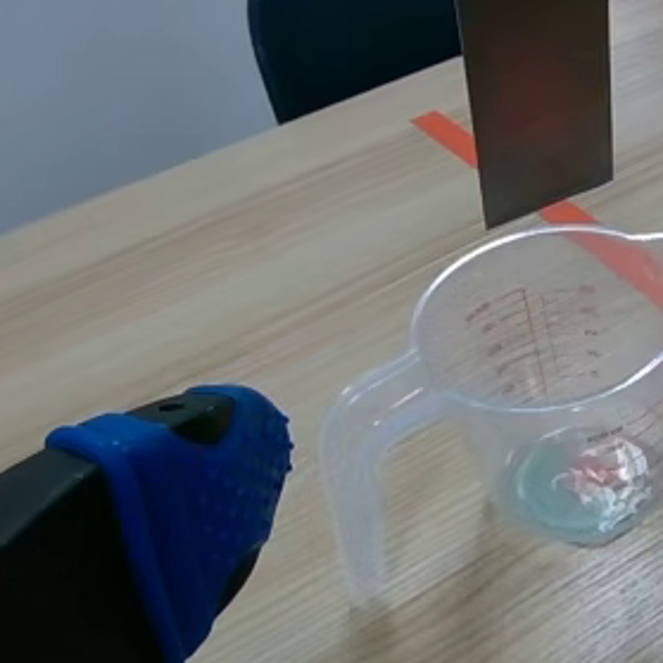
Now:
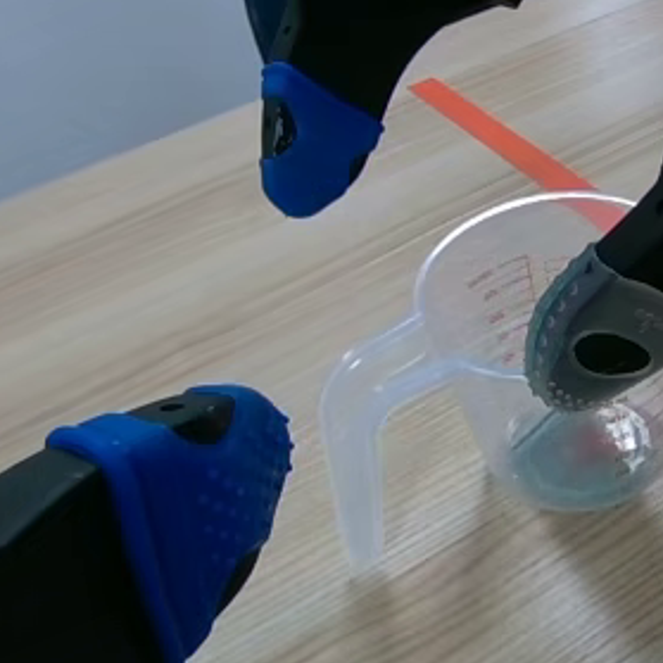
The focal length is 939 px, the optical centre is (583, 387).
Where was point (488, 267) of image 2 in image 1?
[489, 299]
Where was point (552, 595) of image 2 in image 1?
[551, 625]
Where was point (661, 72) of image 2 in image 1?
[661, 106]
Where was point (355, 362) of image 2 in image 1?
[355, 395]
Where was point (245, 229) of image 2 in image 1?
[249, 259]
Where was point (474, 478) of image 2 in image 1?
[475, 508]
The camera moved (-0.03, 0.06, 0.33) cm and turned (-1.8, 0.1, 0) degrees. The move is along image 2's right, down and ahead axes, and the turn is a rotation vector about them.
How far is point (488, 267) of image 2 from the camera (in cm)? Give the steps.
In image 1: (489, 299)
Lens distortion: small
Corrected for the turn = (489, 299) rotated by (1.8, -0.1, 0) degrees = (487, 269)
Parallax in y = 269 − 267 = 2 px, too small to triangulate
Depth ≈ 34.4 cm
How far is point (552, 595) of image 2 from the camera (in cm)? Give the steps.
In image 1: (551, 625)
Lens distortion: small
Corrected for the turn = (551, 625) rotated by (1.8, -0.1, 0) degrees = (550, 594)
Parallax in x = 550 − 552 = -2 px, too small to triangulate
Depth ≈ 32.2 cm
